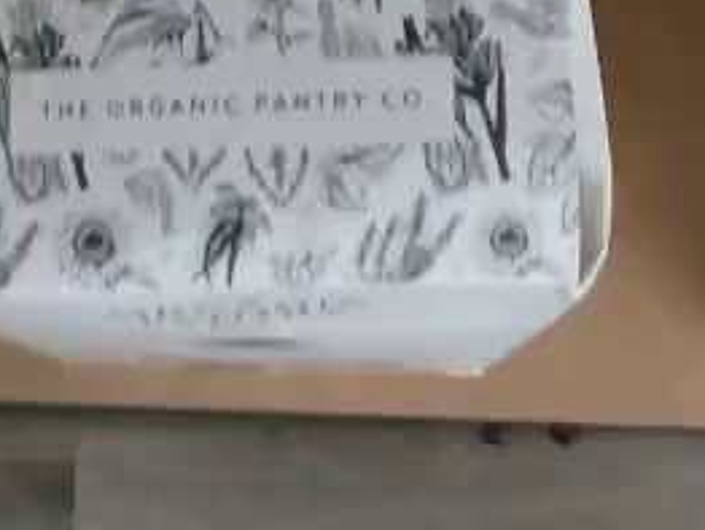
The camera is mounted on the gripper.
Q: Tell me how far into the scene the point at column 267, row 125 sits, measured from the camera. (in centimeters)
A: roughly 27.5 centimeters
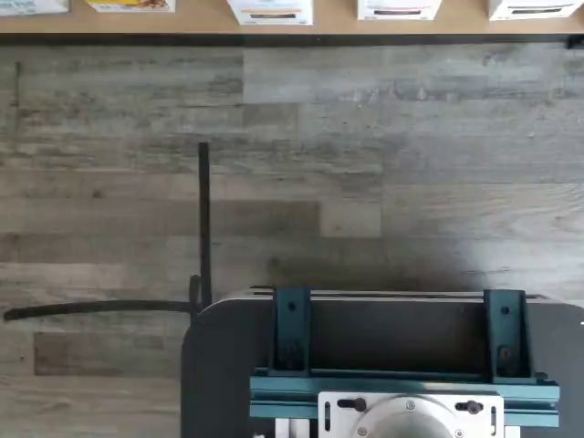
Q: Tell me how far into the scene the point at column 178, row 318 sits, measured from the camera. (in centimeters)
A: roughly 99.2 centimeters
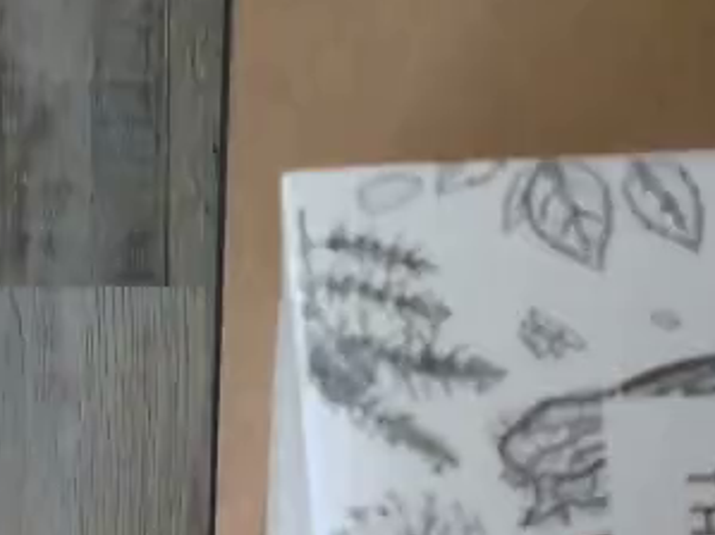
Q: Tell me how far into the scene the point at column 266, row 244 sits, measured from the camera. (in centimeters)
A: roughly 30.3 centimeters
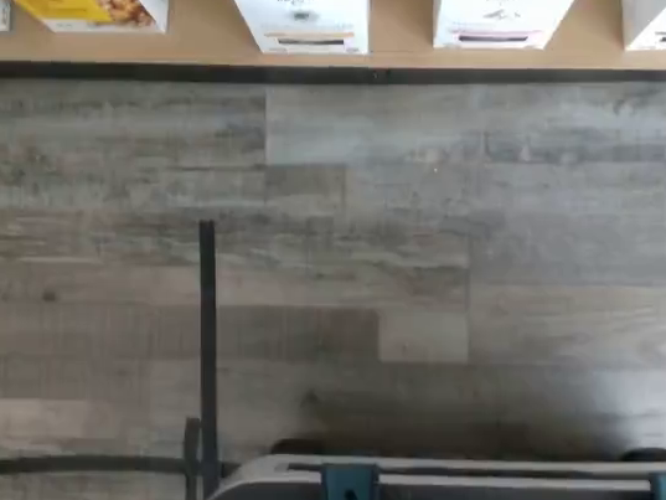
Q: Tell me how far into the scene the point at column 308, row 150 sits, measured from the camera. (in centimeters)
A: roughly 91.0 centimeters
